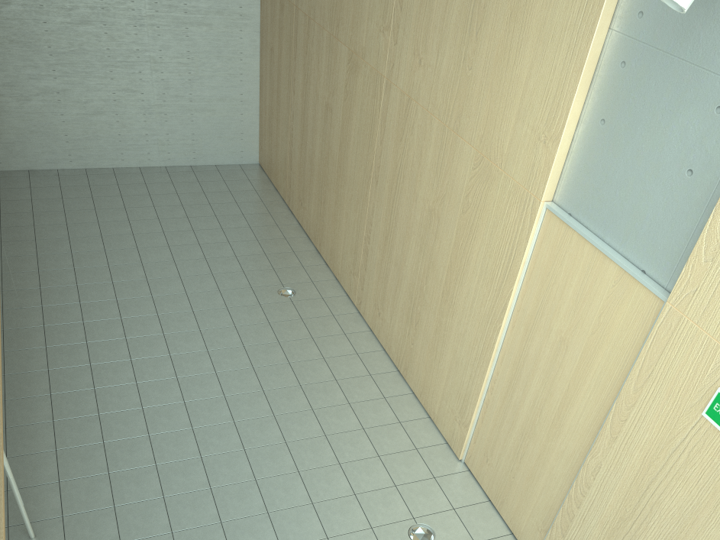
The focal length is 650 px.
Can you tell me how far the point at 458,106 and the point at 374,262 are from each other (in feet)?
5.88

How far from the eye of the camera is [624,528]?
323 centimetres

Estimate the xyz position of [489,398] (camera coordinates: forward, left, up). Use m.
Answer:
(4.48, -0.90, -0.87)

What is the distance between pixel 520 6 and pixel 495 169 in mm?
810

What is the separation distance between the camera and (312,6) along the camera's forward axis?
279 inches

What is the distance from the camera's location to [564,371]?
374 cm

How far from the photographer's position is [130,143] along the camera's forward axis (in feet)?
28.9

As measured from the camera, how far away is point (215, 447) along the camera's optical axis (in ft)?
15.3

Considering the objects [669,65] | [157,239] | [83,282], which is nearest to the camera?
[669,65]

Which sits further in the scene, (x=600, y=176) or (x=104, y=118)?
(x=104, y=118)

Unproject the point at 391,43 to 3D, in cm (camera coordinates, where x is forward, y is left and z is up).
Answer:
(556, -23, 161)

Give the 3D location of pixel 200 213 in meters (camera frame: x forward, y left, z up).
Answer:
(8.04, 1.85, 0.61)

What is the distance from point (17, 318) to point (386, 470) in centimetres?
356

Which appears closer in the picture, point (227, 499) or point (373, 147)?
point (227, 499)

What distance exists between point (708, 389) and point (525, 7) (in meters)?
2.28

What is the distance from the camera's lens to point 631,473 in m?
3.20

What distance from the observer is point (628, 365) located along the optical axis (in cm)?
329

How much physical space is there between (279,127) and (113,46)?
1997mm

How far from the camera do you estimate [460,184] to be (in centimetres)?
469

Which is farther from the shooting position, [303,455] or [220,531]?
[303,455]

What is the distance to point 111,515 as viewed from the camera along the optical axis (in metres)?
4.00

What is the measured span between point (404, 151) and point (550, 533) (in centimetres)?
308

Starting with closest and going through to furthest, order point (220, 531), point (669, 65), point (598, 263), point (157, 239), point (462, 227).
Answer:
point (669, 65)
point (598, 263)
point (220, 531)
point (462, 227)
point (157, 239)
